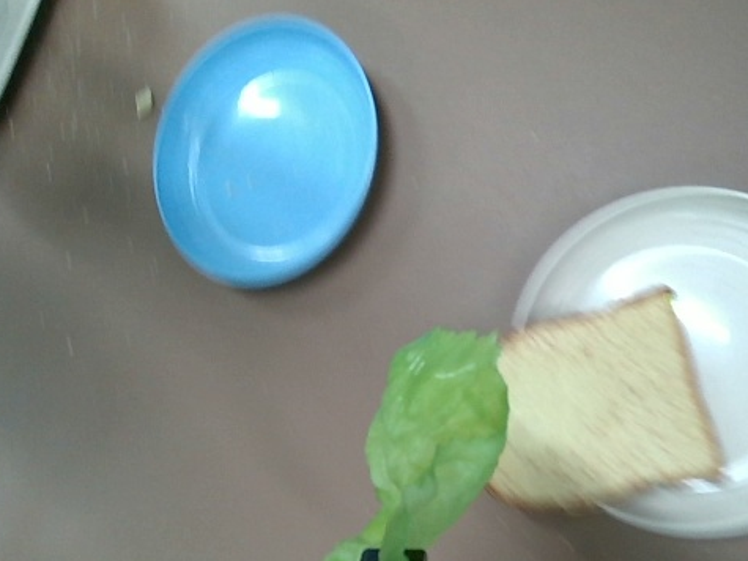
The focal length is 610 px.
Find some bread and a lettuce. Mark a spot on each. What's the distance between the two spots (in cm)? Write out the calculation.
Bread: at (607, 407), depth: about 35.3 cm
Lettuce: at (436, 434), depth: about 15.0 cm
Gap across the image: about 9.9 cm
Depth gap = 35.3 - 15.0 = 20.3 cm
Total distance = sqrt(gap across the image^2 + depth gap^2) = sqrt(9.9^2 + 20.3^2) = 22.6 cm
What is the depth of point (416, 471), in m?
0.147
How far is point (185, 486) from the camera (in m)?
0.495
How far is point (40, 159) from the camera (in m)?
0.570
